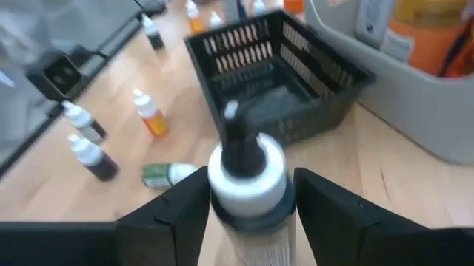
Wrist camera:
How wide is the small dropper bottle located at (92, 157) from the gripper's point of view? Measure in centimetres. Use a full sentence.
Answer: The width across the small dropper bottle located at (92, 157) works out to 2 cm.
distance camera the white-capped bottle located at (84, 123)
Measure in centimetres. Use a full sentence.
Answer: Seen from the camera, the white-capped bottle located at (84, 123) lies at a depth of 23 cm.
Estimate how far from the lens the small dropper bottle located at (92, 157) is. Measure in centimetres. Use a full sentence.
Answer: From the lens, the small dropper bottle located at (92, 157) is about 19 cm away.
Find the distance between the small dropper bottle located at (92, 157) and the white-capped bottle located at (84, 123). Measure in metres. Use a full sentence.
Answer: Going straight from the small dropper bottle located at (92, 157) to the white-capped bottle located at (84, 123) covers 0.05 m.
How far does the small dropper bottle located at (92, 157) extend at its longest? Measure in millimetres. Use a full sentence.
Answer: Lengthwise, the small dropper bottle located at (92, 157) comes in at around 49 mm.
